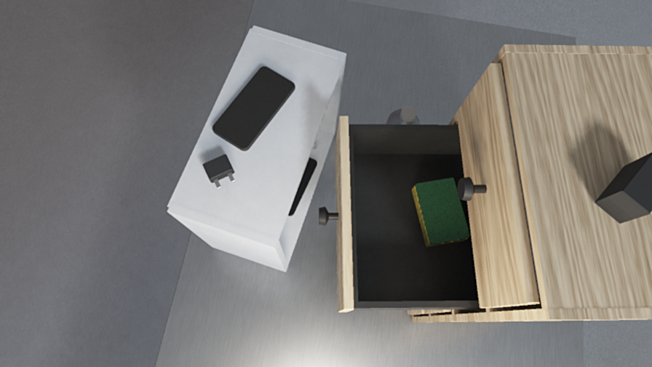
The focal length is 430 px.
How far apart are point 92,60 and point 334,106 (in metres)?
1.509

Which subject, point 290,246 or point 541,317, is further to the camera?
point 290,246

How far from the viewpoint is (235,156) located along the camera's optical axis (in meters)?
0.653

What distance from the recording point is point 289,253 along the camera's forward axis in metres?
0.898

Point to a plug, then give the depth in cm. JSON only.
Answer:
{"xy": [219, 170], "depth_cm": 62.5}

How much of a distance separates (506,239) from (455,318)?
0.753 ft

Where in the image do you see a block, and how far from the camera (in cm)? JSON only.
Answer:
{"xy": [629, 191], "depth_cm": 37.5}

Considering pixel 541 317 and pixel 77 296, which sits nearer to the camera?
pixel 541 317

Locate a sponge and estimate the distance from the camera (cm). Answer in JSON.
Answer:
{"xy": [440, 212], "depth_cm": 64.2}

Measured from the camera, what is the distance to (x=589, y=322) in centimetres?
160.9

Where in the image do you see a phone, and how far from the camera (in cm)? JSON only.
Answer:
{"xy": [253, 108], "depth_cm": 67.1}

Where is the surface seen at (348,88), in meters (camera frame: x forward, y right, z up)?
(1.044, 0.056, 0.233)

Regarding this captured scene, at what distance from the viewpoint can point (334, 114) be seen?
90.2 cm

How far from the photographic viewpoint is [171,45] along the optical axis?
192.2 centimetres

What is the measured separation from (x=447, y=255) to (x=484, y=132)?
0.233 meters

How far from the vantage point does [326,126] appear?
38.05 inches

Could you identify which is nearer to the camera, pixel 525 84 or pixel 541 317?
pixel 541 317

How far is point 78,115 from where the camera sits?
1.798 meters

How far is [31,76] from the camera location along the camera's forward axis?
1848 mm

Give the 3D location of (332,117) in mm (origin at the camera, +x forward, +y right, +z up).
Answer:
(917, 15, 142)

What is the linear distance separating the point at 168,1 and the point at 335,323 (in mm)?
1769
